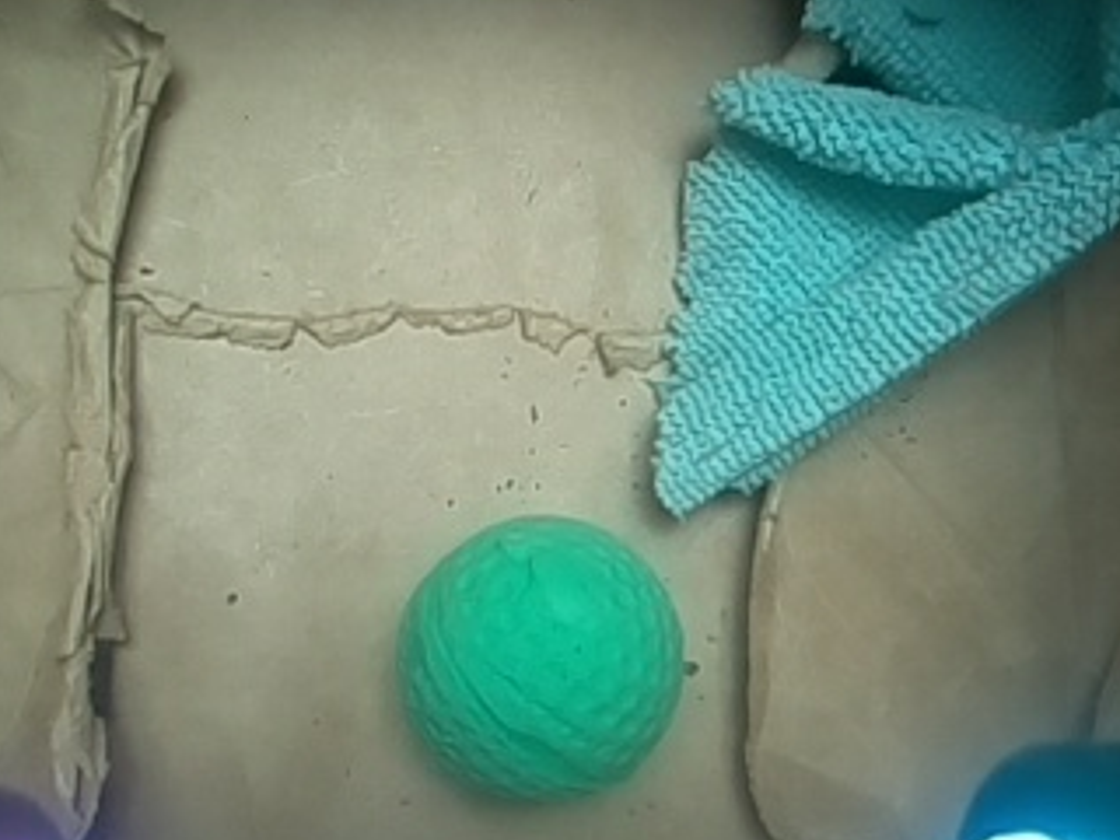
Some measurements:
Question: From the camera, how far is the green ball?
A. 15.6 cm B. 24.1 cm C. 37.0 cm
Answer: A

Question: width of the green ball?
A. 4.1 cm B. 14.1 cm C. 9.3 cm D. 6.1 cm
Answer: A

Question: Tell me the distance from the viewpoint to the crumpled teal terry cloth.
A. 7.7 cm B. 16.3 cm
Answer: B

